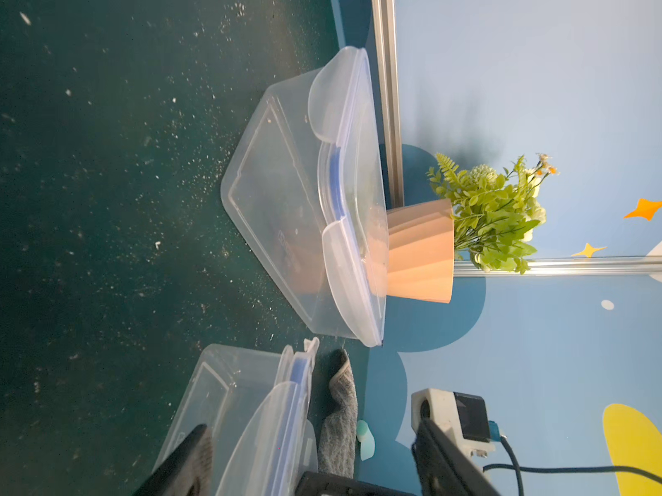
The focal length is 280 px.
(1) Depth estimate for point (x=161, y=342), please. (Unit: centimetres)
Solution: 13.3
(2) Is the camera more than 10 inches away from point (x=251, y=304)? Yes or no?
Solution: no
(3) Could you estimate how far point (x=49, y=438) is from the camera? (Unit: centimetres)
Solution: 8.8
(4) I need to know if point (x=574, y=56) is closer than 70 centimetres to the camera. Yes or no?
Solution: yes
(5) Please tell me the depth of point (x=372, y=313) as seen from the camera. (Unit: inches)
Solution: 9.9
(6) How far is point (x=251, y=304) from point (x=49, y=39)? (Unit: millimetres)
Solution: 163
